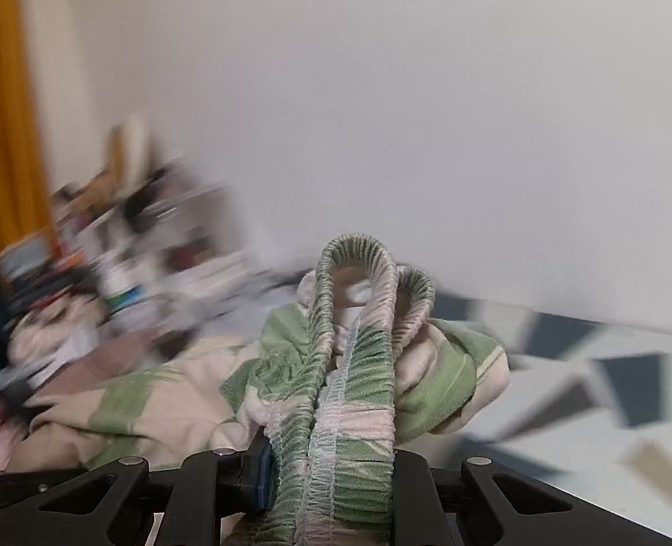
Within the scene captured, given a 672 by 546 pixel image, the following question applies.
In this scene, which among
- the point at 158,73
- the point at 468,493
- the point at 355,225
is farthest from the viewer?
the point at 158,73

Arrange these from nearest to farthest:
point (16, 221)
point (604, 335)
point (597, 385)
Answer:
point (597, 385) < point (604, 335) < point (16, 221)

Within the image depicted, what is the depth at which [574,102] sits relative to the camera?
1.435 feet

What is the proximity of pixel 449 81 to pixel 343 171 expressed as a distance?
0.244 meters

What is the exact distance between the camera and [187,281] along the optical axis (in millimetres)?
842

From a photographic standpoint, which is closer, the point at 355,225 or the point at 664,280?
the point at 664,280

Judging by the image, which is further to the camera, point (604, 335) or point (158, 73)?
point (158, 73)

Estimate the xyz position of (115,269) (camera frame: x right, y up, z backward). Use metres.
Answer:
(-0.502, 0.020, -0.894)

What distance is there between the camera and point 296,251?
0.850m

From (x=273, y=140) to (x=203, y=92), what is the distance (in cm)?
21.9

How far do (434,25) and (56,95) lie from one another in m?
1.201

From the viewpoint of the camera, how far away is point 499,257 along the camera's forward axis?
1.942 ft

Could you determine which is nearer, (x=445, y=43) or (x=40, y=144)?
(x=445, y=43)

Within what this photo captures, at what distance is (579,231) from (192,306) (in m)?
0.695

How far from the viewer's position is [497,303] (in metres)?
0.618

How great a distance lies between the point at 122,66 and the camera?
0.960m

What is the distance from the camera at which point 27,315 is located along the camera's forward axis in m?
0.874

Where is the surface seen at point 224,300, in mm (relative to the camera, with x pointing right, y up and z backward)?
(-217, -53, -818)

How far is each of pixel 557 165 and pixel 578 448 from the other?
0.340 m

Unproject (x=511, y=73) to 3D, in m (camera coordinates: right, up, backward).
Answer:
(0.224, 0.258, -0.472)

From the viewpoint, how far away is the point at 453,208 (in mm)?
609

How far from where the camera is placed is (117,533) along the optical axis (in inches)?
2.18

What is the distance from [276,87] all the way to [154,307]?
496 mm
